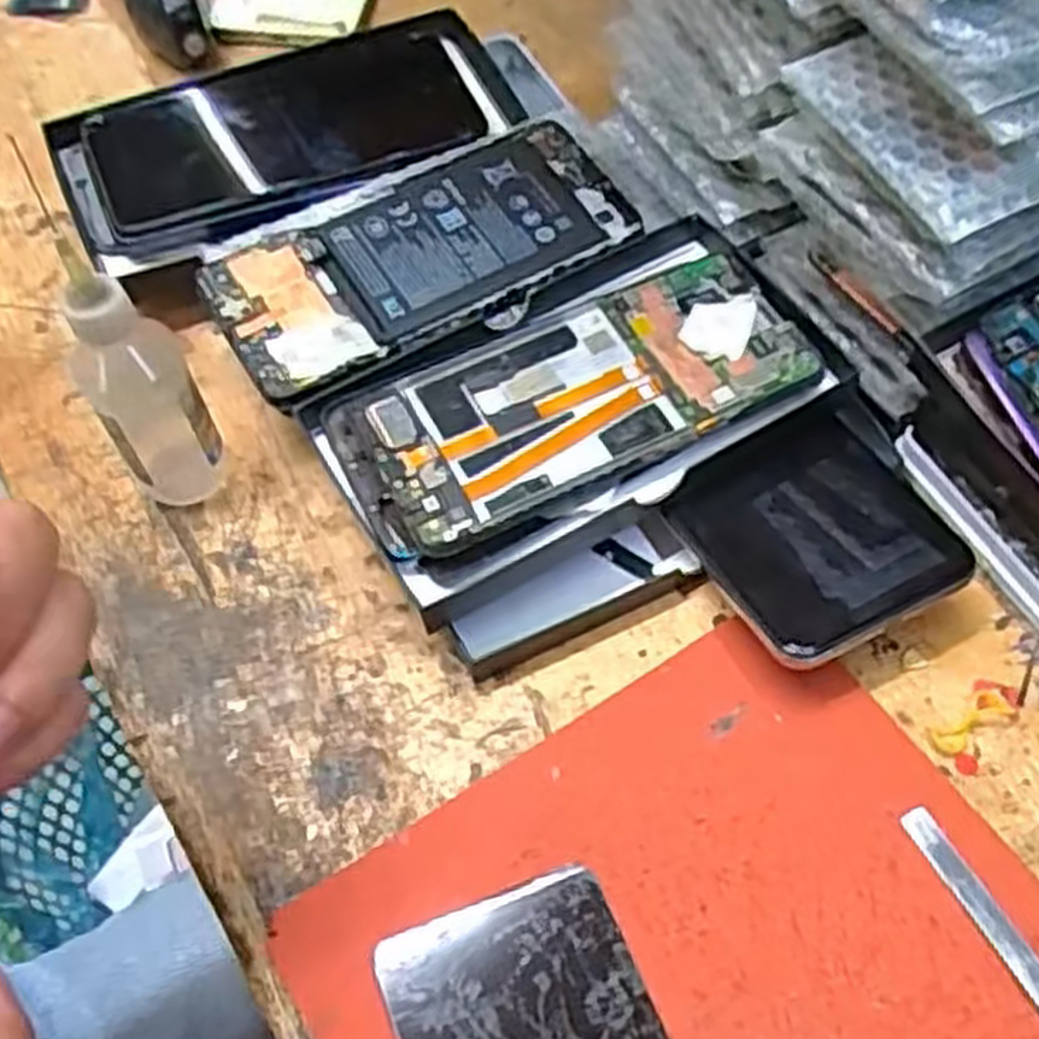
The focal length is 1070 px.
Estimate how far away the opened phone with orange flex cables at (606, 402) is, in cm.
37.8
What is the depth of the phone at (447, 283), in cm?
41.8
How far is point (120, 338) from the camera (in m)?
0.338
